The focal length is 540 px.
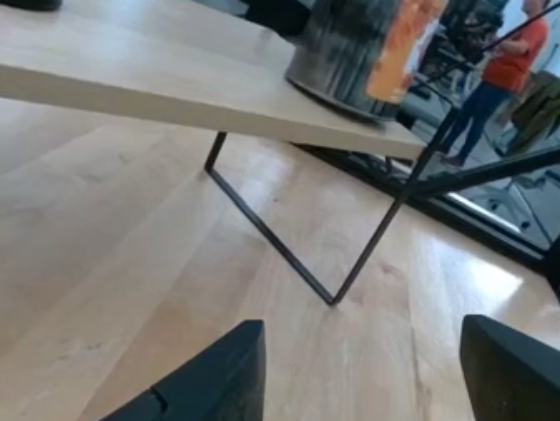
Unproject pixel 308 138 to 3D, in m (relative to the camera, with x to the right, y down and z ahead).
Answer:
(0.015, -0.037, 0.288)

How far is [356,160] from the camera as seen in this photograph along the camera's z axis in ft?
2.443

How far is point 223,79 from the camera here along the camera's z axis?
28.1 centimetres

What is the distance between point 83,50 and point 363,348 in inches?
10.89

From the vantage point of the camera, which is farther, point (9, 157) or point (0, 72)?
point (9, 157)

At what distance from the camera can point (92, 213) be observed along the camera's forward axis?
1.286 ft

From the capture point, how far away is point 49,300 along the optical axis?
302mm

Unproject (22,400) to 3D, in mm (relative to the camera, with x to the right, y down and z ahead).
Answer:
(-116, 85, 242)

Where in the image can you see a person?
(510, 59)

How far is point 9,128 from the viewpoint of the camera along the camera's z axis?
17.40 inches

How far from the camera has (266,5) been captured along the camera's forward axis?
3.553 ft

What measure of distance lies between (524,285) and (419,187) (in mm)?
189

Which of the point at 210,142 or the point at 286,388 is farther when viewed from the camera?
the point at 210,142

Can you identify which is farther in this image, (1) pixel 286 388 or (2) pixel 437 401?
(2) pixel 437 401

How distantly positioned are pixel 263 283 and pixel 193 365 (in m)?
0.330

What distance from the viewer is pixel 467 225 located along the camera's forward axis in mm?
745

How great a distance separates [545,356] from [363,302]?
37.9 cm

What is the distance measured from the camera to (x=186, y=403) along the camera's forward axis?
0.069m
